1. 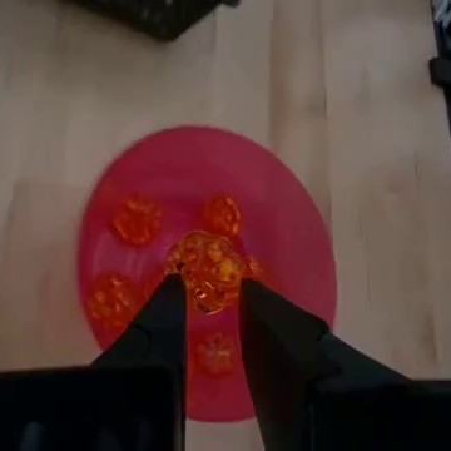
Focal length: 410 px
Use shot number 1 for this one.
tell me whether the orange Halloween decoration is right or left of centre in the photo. left
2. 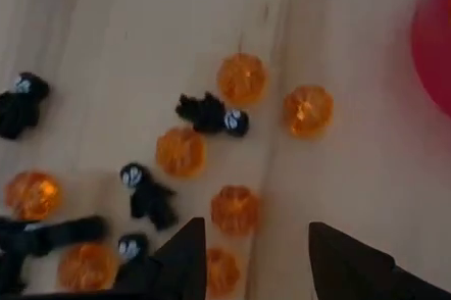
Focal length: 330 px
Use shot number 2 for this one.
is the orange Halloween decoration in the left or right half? left
